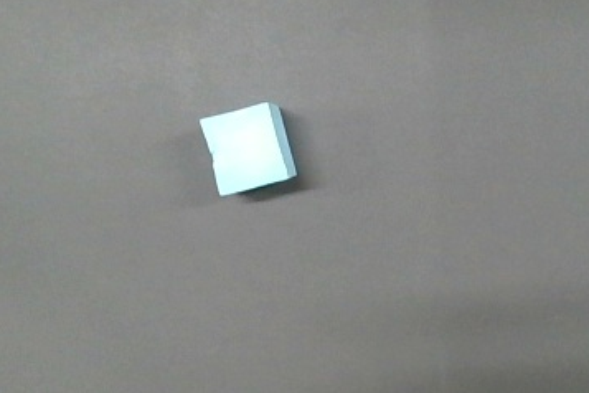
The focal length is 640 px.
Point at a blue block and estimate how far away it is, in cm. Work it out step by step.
Position in the image: (246, 139)
Edges: (238, 110), (258, 185)
Apparent span = sqrt((258 - 238)^2 + (185 - 110)^2) = 78 px
Physical span ≈ 6.1 cm
Depth = focal length * physical span / apparent span = 640 * 6.1 / 78 = 50.1 cm
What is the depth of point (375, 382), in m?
0.618
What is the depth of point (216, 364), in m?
0.612
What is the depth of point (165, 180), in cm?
57.5
